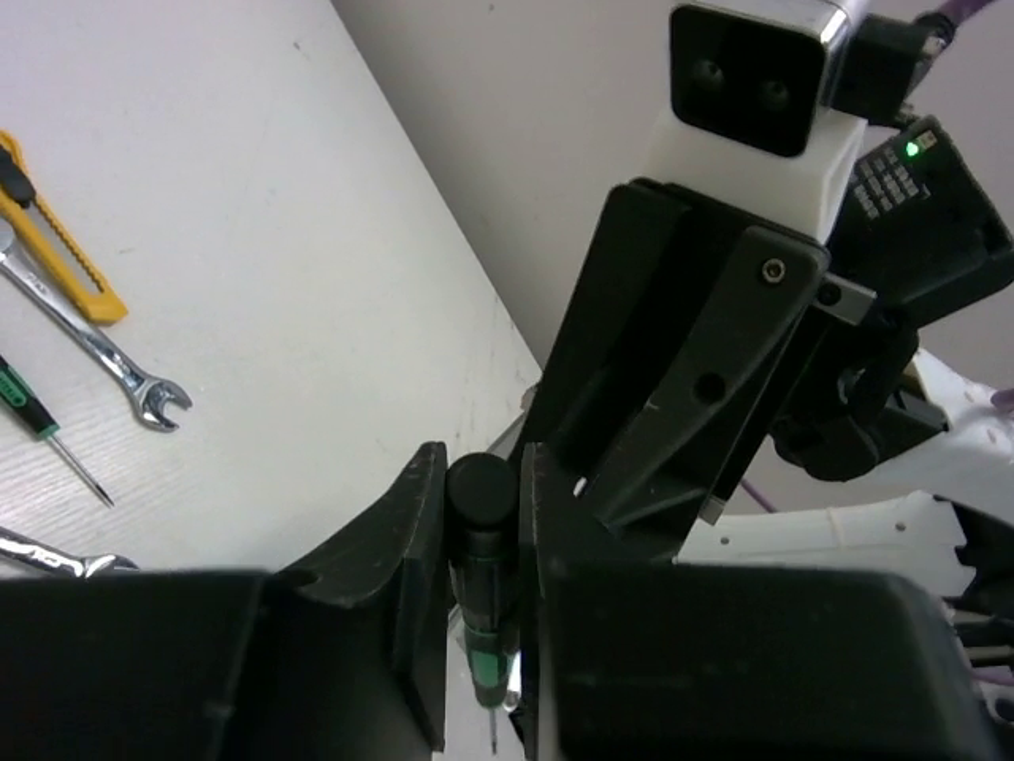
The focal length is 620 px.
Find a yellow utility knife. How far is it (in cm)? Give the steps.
Location: (22, 206)
Opposite edges: (25, 248), (61, 224)
Size in the image = √((61 − 25)² + (248 − 224)²) = 43 px
True size ≈ 2.3 cm
Depth = focal length × true size / size in the image = 620 × 2.3 / 43 = 33.2 cm
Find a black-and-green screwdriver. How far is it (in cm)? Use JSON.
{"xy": [19, 397], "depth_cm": 31.3}
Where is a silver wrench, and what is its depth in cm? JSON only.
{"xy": [149, 392], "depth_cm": 37.0}
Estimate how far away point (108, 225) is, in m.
0.39
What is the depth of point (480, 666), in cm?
16.3
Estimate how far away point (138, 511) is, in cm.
34.3
